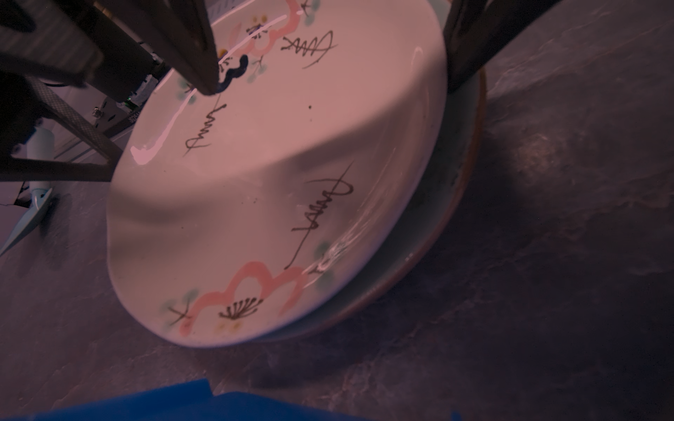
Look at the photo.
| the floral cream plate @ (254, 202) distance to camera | 12.5 cm. |
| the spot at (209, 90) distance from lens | 8.9 cm. |
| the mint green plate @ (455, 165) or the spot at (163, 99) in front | The mint green plate @ (455, 165). |
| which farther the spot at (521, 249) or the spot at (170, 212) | The spot at (170, 212). |
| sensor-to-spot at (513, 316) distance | 7.9 cm. |
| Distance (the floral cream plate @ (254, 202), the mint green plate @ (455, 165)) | 9.5 cm. |
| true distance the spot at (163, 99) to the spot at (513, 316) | 23.3 cm. |
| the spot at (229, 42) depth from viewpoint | 17.1 cm. |
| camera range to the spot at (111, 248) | 12.9 cm. |
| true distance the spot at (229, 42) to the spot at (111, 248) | 14.7 cm. |
